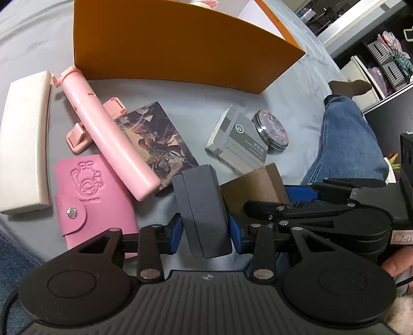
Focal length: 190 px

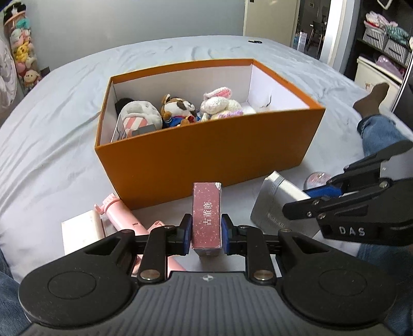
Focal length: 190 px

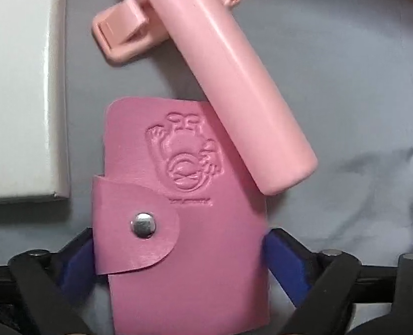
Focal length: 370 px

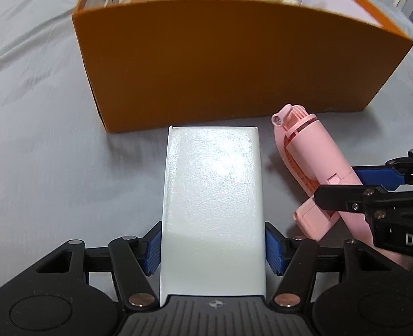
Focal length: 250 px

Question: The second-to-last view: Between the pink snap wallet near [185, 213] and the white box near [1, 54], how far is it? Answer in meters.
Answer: 0.097

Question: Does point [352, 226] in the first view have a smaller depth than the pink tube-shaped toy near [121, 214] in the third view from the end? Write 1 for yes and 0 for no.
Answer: 1

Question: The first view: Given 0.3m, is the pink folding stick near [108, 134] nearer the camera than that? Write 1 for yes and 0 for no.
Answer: 1

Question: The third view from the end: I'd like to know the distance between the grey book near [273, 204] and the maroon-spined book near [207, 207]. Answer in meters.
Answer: 0.089

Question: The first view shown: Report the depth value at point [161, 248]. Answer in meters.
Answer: 0.095

